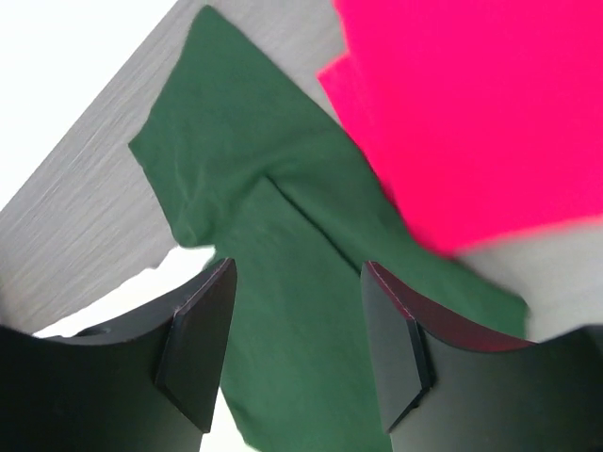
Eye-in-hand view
**Give me the difference in range between pixel (386, 92) and pixel (187, 285), the first being farther. No need to be exact.**
14 centimeters

**Give the depth of pixel (76, 117) relative to the camera. No need to be exact.**
48 centimeters

**Quick one: depth of pixel (451, 213)? No need to be exact.**
24 centimeters

**Pixel (187, 285) to pixel (34, 115), how far? No need to be exact.**
50 centimeters

